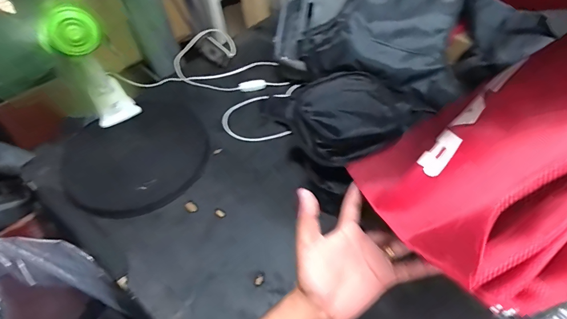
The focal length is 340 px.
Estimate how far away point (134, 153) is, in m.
0.680
